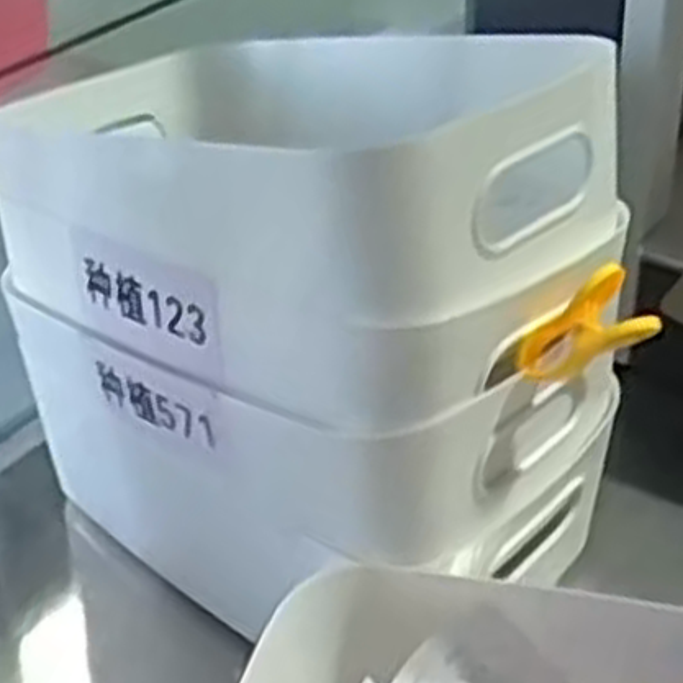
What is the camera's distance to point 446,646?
0.544 metres

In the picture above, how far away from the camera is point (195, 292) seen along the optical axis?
0.535 metres

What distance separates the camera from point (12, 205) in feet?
2.014

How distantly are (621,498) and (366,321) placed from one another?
0.305 m

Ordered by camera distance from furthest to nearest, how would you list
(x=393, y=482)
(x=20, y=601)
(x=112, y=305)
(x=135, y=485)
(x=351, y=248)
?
1. (x=20, y=601)
2. (x=135, y=485)
3. (x=112, y=305)
4. (x=393, y=482)
5. (x=351, y=248)

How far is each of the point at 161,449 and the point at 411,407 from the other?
0.151 meters

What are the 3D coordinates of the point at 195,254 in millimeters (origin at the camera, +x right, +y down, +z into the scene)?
(-63, -38, 528)

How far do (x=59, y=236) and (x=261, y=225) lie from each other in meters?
0.147

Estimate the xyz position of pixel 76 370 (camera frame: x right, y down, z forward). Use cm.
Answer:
(-13.5, 1.5, 62.2)

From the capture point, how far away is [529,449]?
1.887ft

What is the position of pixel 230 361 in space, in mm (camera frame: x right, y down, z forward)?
(-49, 8, 533)

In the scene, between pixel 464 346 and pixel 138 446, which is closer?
pixel 464 346

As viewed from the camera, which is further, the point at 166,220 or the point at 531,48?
the point at 531,48

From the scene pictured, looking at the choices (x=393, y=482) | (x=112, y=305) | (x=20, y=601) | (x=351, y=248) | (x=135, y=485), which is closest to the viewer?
(x=351, y=248)

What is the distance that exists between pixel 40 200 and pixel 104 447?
5.39 inches

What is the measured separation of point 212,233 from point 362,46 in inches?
8.14

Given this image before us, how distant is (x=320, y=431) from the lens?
0.513m

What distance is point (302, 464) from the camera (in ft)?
1.729

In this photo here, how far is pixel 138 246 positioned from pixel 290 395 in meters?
0.103

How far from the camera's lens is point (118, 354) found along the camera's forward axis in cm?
58.7

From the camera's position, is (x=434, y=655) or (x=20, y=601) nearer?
(x=434, y=655)

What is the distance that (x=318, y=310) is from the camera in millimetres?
488

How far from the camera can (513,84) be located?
2.107 feet
